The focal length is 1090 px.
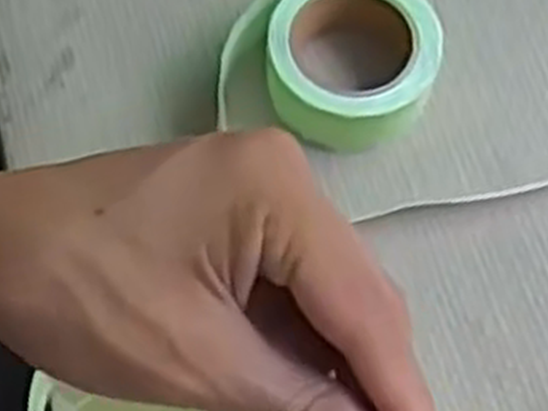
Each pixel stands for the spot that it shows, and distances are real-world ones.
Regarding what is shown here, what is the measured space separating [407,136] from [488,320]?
135 millimetres

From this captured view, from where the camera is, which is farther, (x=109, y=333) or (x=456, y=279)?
(x=456, y=279)

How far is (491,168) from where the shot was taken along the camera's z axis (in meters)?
0.727

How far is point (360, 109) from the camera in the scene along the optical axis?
689mm

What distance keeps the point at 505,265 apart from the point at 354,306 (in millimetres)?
472

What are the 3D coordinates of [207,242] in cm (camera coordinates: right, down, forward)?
(-1.5, 0.9, 25.1)

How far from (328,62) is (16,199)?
1.712 feet

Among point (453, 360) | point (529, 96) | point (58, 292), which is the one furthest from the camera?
point (529, 96)

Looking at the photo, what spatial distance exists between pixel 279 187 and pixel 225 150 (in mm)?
15

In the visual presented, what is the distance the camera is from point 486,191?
2.360 ft

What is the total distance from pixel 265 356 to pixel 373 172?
47.2 centimetres

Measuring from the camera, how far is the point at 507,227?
71.3 centimetres

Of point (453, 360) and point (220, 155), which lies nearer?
point (220, 155)

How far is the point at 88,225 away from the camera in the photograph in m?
0.248

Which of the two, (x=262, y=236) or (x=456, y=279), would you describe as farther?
(x=456, y=279)

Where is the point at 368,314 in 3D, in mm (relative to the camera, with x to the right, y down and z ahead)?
(22, 25, 252)

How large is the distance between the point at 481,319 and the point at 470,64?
189 millimetres

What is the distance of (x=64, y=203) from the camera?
255 millimetres

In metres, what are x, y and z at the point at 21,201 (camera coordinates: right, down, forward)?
(-0.061, -0.001, 0.260)

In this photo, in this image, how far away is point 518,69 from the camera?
769 mm

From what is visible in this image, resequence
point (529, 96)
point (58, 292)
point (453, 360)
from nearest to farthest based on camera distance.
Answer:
point (58, 292)
point (453, 360)
point (529, 96)

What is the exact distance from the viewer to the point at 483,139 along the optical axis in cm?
74.0

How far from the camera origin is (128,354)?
0.813 feet
